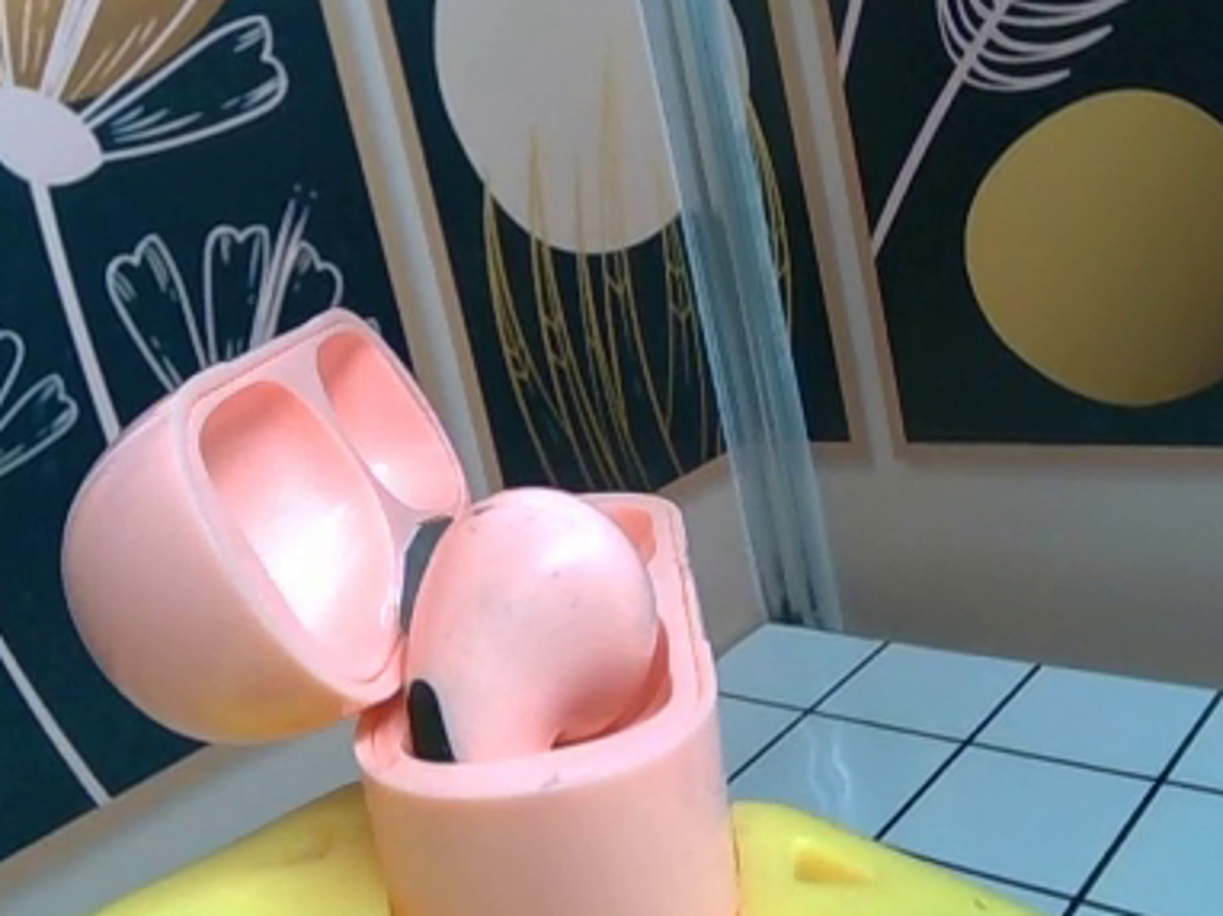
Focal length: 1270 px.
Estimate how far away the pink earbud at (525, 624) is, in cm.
7.2
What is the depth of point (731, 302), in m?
0.880
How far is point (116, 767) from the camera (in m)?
0.584
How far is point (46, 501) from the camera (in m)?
0.562
